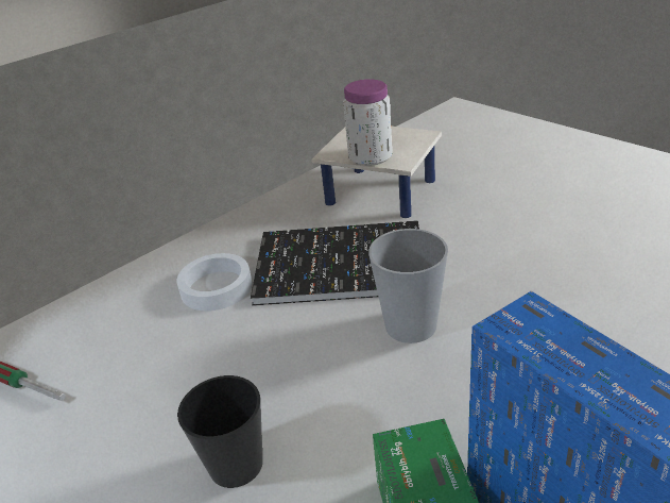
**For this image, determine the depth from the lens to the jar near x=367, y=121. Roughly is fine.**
~912mm

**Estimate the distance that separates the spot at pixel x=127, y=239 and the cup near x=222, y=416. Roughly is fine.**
~1925mm

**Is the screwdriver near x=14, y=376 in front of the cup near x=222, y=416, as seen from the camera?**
No

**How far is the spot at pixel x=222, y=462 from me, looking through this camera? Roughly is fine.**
~588mm

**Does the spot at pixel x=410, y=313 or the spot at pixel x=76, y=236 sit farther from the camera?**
The spot at pixel x=76, y=236

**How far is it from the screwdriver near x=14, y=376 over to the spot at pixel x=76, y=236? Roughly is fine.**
~1858mm

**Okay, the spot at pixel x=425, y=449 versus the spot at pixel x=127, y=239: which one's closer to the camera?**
The spot at pixel x=425, y=449

